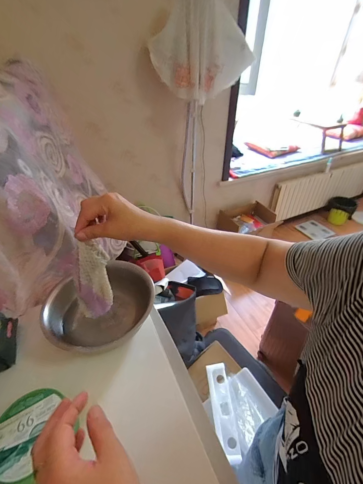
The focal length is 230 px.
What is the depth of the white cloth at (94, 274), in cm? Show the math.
Edge pixels: (91, 240), (97, 316)
Physical span ~ 13.5 cm
Span in the image = sqrt((97 - 91)**2 + (316 - 240)**2) = 76 px
Depth = focal length * physical span / span in the image = 230 * 13.5 / 76 = 40.9 cm
